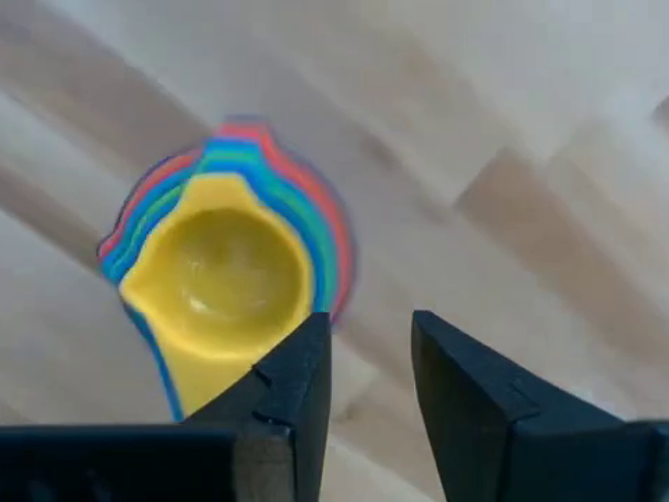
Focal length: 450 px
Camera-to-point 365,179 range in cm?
20.9 cm
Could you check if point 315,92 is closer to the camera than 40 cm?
Yes
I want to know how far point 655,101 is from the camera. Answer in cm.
20.8 cm
